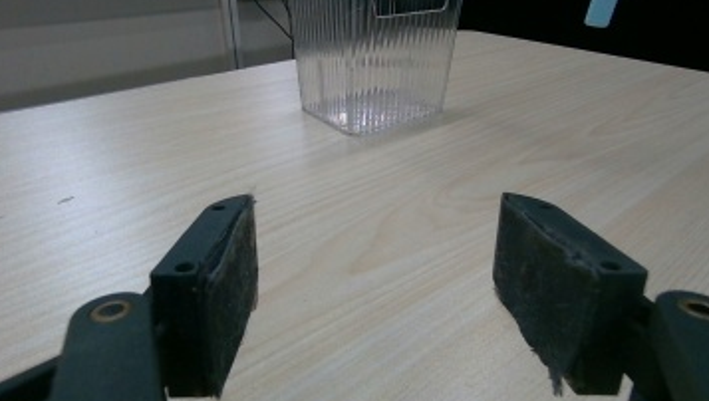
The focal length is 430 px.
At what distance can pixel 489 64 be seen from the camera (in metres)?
0.512

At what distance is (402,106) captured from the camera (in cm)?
33.7

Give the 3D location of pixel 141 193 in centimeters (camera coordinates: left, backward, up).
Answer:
(12.7, -25.3, 0.4)

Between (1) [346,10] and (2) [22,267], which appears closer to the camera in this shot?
(2) [22,267]

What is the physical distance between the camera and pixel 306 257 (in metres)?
0.206

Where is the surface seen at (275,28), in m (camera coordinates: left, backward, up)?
(0.315, -1.686, 0.682)

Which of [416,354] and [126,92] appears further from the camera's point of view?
[126,92]

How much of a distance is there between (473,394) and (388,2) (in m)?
0.331

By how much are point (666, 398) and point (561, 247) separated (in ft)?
0.087

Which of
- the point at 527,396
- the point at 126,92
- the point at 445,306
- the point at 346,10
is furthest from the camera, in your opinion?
the point at 126,92

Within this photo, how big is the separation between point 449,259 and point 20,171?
0.277 meters

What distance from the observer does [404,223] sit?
23.1cm

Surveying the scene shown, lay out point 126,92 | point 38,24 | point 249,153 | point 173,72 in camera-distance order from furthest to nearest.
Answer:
1. point 173,72
2. point 38,24
3. point 126,92
4. point 249,153

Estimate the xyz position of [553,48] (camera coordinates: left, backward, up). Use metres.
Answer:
(-0.268, -0.583, 0.206)

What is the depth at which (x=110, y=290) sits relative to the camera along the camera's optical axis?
0.602 feet

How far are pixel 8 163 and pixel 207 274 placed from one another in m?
0.305

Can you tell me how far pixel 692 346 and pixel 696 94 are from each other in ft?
1.569

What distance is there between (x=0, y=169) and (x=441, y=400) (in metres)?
0.306

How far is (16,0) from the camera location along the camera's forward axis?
119.3 centimetres

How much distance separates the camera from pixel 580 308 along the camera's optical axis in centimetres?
7.3

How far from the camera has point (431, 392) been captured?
0.484 feet

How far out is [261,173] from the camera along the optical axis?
10.86 inches

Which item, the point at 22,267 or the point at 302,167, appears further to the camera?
the point at 302,167
